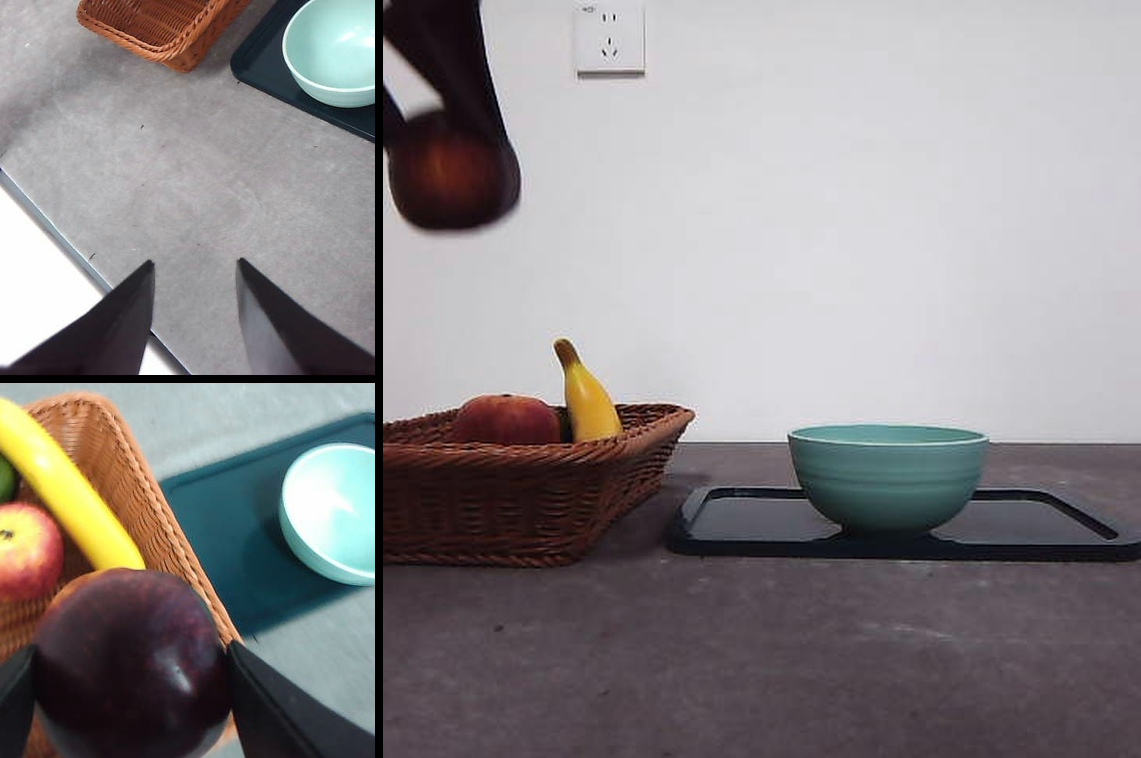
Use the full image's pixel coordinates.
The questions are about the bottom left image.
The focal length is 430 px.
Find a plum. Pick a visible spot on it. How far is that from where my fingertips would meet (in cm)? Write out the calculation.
Where the fingertips would meet: pixel (138, 655), depth ≈ 12.3 cm
Plum: pixel (132, 682), depth ≈ 9.7 cm
Forward = object depth − fingertip depth = 9.7 − 12.3 = -2.6 cm
Right of the fingertips ≈ -0.1 cm
Down from the fingertips ≈ 0.0 cm
Total distance = √(forward² + right² + down²) = √((-2.6)² + (-0.1)² + 0.0²) = 2.6 cm
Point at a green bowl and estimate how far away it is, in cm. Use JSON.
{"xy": [355, 513], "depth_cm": 40.0}
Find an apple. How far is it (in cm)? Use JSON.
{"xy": [11, 550], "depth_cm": 28.9}
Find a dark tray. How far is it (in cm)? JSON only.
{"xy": [231, 541], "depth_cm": 38.7}
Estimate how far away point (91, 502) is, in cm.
33.7
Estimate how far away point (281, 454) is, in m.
0.43
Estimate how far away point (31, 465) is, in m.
0.33
